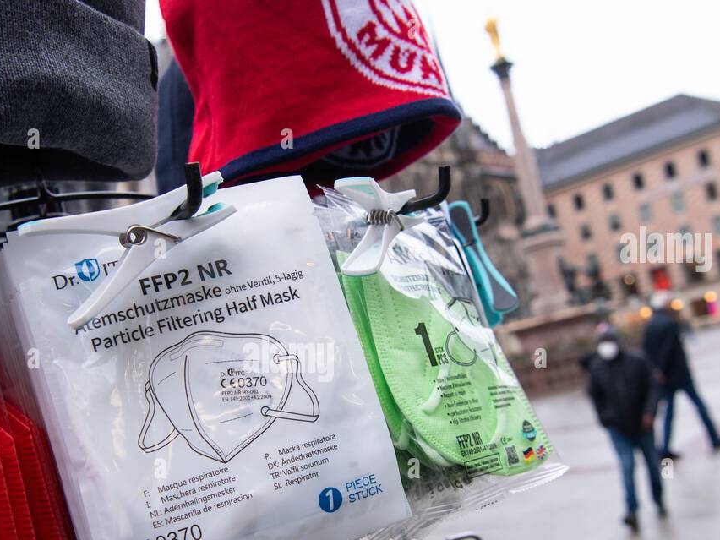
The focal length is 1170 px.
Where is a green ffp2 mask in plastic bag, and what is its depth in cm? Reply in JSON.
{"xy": [440, 364], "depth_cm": 56.5}
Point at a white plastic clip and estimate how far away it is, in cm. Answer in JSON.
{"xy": [376, 221], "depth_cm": 56.8}
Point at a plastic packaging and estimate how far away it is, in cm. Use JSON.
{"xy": [201, 390], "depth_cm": 51.9}
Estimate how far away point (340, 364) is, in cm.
52.9
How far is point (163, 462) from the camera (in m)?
0.508
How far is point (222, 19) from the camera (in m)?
0.599
